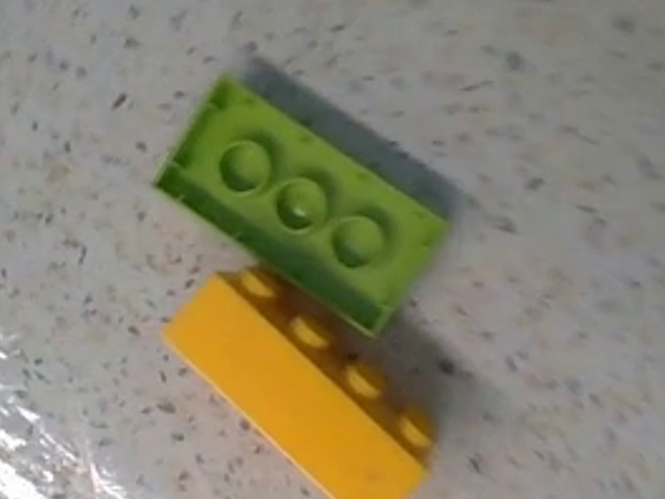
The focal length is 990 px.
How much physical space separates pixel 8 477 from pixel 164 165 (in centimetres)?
9.2

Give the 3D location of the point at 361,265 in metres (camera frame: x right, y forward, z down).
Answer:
(0.007, 0.228, 0.004)

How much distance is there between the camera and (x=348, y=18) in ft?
0.79

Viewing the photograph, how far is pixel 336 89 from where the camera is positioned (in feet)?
0.79

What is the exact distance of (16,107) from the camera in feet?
0.83

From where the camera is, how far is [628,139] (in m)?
0.23

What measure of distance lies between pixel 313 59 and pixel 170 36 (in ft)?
0.12

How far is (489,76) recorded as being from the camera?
23.6 centimetres

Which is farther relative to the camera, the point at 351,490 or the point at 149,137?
the point at 149,137

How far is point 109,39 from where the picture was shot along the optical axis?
249 mm

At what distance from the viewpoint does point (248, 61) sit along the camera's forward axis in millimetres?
244

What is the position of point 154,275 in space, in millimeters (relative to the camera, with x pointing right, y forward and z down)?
(-44, 247, 7)

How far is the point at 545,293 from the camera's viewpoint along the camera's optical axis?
0.23m

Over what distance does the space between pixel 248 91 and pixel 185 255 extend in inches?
1.75

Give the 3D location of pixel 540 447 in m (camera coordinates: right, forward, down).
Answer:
(0.050, 0.234, 0.048)

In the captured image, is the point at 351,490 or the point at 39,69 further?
the point at 39,69

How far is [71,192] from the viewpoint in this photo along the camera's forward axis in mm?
250

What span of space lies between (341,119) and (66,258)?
7.7 centimetres

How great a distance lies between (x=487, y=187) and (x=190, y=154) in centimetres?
7.1

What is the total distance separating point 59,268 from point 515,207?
0.375 feet

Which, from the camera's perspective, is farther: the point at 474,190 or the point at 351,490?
the point at 474,190
